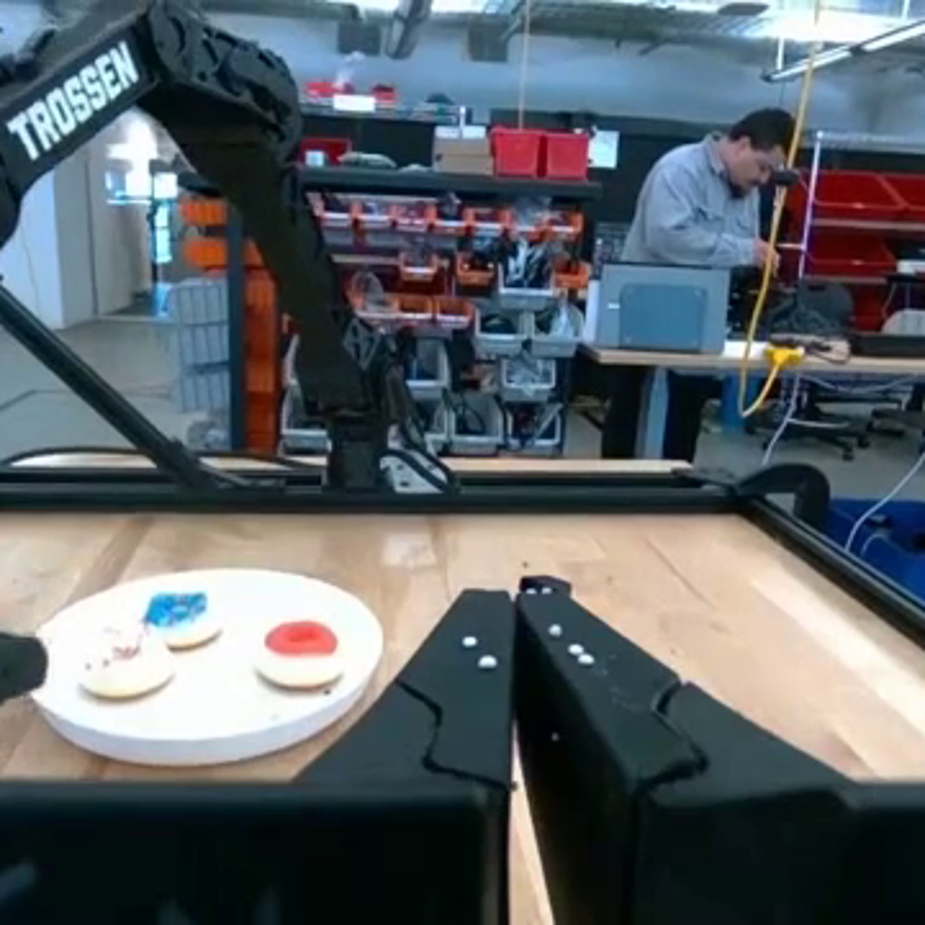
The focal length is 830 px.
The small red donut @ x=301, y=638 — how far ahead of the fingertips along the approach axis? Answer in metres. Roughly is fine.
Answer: 0.31 m
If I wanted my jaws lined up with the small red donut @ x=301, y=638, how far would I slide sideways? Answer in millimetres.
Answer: left 82 mm
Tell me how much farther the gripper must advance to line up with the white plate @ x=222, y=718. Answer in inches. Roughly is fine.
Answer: 10 in
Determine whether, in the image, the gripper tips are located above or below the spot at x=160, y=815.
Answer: above
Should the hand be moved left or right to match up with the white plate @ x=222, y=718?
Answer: left
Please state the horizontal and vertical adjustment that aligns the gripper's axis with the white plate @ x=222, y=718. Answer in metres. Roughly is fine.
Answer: left 0.11 m, down 0.21 m
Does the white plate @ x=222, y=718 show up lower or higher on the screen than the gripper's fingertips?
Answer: lower
